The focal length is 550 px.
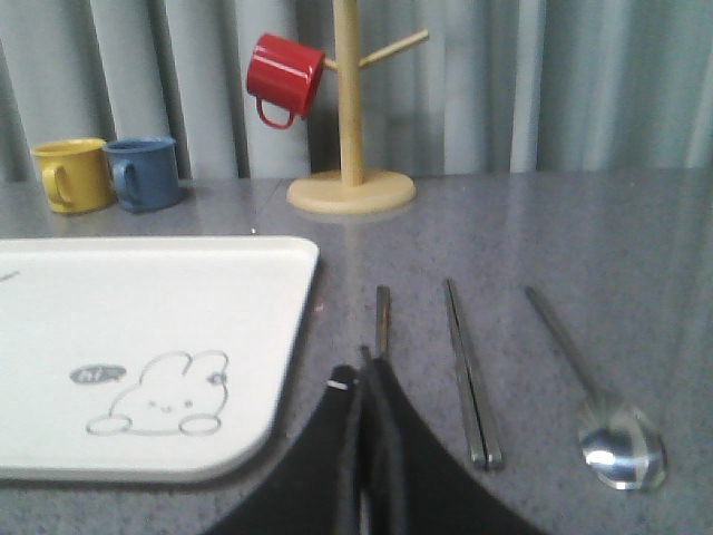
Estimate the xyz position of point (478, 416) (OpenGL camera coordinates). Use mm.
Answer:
(62, -80, -273)

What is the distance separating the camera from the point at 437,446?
81mm

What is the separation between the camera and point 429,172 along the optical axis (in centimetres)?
71.9

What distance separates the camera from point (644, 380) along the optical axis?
0.972 ft

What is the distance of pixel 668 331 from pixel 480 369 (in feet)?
0.419

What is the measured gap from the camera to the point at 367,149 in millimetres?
700

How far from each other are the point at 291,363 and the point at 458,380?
0.317 ft

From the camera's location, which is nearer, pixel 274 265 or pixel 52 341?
pixel 52 341

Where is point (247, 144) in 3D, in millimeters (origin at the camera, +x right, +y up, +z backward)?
(-138, 144, -720)

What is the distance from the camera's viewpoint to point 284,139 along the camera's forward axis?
0.704m

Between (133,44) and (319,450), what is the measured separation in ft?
2.298

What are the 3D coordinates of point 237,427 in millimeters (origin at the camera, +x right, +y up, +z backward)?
(-57, -85, -271)

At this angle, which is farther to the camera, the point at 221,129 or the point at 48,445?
the point at 221,129

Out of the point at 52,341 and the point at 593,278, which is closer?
the point at 52,341

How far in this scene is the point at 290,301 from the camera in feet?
1.290

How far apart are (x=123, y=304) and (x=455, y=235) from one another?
0.288 m

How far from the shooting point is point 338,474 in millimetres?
74

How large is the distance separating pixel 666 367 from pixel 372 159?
1.524 feet

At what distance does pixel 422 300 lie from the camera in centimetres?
39.2

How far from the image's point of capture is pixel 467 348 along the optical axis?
32.9 cm

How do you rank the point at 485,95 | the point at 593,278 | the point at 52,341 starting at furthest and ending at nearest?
1. the point at 485,95
2. the point at 593,278
3. the point at 52,341

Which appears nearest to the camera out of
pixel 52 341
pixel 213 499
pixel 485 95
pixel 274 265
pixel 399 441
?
pixel 399 441

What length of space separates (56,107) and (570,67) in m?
0.641
